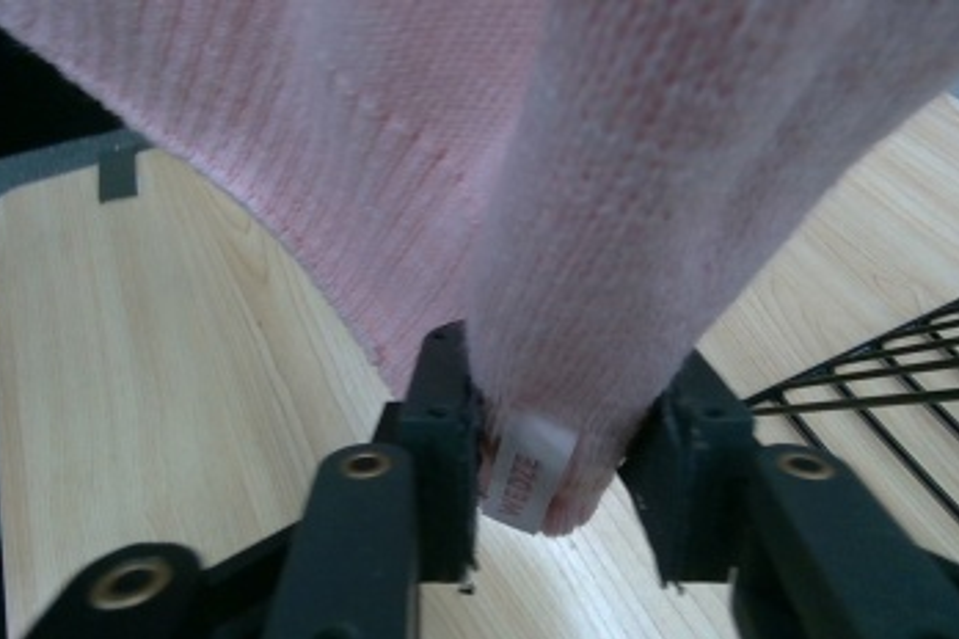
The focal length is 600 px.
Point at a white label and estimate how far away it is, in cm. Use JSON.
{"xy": [535, 447], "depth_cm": 9.1}
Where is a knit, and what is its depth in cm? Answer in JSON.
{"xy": [535, 169], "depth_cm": 6.4}
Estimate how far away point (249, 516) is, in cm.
23.5
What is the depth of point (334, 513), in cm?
6.1
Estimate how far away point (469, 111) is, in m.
0.102
